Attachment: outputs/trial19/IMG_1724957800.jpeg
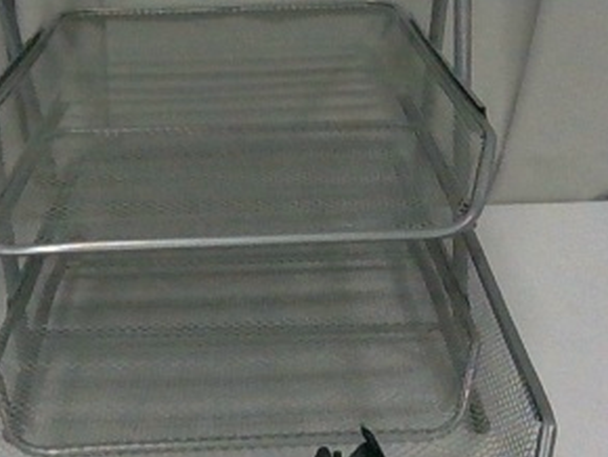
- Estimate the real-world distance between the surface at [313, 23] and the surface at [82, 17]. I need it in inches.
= 7.1
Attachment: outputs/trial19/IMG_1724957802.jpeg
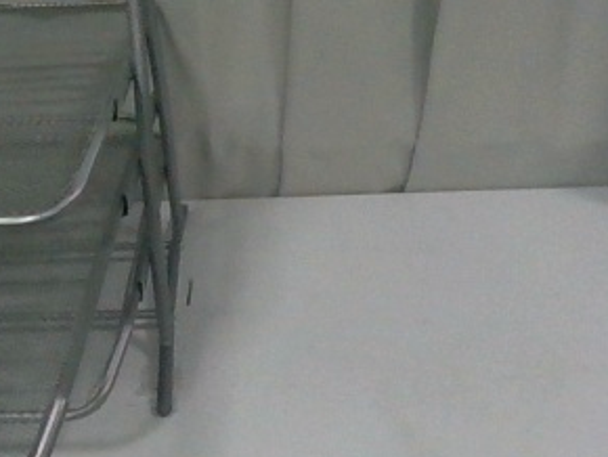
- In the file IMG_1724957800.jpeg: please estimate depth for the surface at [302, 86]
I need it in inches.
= 27.7
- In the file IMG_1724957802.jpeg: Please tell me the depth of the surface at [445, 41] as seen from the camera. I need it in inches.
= 27.5
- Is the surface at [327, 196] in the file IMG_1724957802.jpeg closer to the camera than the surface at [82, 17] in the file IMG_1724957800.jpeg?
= Nope
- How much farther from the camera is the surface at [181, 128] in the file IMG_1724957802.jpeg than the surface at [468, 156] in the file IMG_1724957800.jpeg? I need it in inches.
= 11.7
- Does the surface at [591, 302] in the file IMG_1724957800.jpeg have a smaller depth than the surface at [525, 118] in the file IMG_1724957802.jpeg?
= Yep
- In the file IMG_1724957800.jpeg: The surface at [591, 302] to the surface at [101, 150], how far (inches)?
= 15.6
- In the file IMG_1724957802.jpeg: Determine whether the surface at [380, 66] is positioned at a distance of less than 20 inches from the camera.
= Nope
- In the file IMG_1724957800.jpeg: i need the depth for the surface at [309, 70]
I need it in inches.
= 27.4
